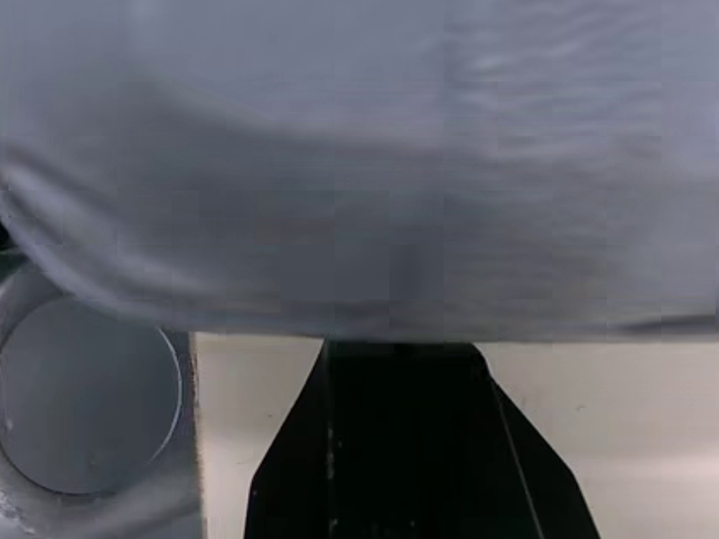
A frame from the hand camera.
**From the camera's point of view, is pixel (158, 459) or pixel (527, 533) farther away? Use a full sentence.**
For pixel (527, 533) versus pixel (158, 459), the deeper object is pixel (158, 459).

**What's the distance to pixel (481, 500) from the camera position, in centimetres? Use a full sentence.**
Pixel (481, 500) has a depth from the camera of 6.2 cm.

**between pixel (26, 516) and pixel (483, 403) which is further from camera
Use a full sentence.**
Measured from the camera, the farther of pixel (26, 516) and pixel (483, 403) is pixel (26, 516).

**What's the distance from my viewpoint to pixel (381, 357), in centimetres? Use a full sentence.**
The range from the camera to pixel (381, 357) is 7.6 cm.

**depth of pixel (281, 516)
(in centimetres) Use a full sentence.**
Seen from the camera, pixel (281, 516) lies at a depth of 6.2 cm.

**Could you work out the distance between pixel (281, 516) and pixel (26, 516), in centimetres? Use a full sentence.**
Pixel (26, 516) lies at a distance from pixel (281, 516) of about 15.9 cm.

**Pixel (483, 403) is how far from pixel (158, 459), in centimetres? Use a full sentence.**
The straight-line distance between pixel (158, 459) and pixel (483, 403) is 17.1 cm.

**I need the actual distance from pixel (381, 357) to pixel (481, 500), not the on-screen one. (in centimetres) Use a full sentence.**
Pixel (481, 500) lies at a distance from pixel (381, 357) of about 2.0 cm.

